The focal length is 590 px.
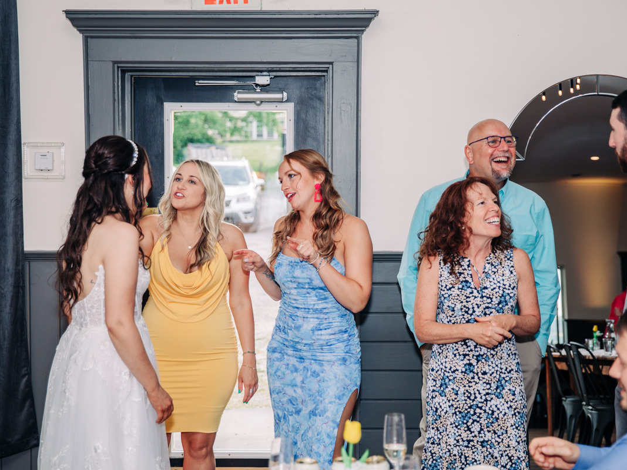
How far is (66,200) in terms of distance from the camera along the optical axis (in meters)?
3.25

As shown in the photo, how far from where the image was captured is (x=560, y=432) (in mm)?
5007

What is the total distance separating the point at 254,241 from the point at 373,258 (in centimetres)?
71

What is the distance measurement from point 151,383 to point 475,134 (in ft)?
6.18

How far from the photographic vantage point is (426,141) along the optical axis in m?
3.26

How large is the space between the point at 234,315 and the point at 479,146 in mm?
1437

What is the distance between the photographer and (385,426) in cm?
152

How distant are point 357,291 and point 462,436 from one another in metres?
0.67

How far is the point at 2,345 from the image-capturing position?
3.10 metres

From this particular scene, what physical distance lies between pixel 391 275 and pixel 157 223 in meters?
1.29

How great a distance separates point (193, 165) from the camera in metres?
2.75

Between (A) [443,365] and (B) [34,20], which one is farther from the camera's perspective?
(B) [34,20]

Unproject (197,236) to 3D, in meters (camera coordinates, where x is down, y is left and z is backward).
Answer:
(0.01, 0.54, -2.75)

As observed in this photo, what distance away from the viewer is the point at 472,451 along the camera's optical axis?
211cm

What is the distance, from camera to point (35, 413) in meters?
3.21

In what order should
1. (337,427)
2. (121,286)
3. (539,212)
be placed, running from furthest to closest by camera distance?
(539,212)
(337,427)
(121,286)

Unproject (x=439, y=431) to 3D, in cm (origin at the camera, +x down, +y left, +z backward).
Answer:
(73, -47, -218)

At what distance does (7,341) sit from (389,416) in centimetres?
240

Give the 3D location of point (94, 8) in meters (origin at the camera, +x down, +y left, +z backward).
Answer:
(-1.24, 1.20, -3.24)

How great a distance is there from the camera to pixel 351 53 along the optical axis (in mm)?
3214

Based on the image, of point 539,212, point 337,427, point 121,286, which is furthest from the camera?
point 539,212

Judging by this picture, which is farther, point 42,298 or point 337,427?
point 42,298

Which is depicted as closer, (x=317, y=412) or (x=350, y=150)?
(x=317, y=412)
